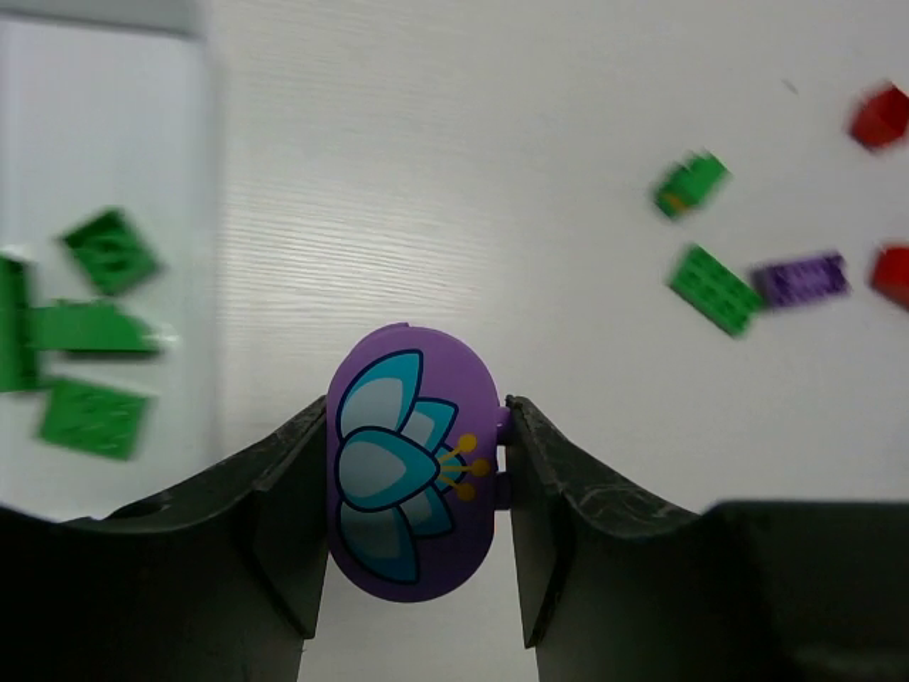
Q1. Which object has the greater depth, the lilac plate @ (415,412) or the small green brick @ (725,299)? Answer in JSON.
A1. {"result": "small green brick"}

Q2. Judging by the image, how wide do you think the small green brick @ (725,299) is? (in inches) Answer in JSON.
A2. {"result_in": 1.3}

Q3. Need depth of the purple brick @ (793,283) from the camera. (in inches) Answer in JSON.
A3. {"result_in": 14.6}

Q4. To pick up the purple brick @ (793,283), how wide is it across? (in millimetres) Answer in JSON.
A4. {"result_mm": 31}

